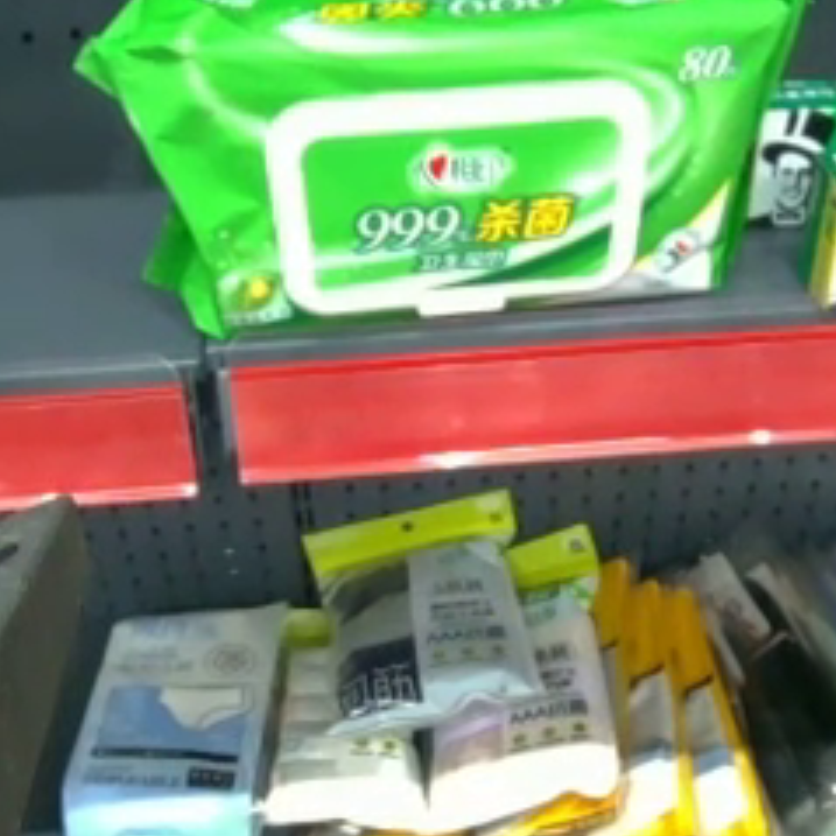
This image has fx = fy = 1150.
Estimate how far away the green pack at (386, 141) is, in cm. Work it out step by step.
Physical size ~ 18.1 cm
Edge pixels: (151, 157), (758, 116)
Size in pixels = sqrt((758 - 151)**2 + (157 - 116)**2) = 608 px
Depth = focal length * physical size / size in pixels = 1150 * 18.1 / 608 = 34.2 cm
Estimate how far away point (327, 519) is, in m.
0.795
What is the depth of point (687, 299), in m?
0.386
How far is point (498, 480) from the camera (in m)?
0.783
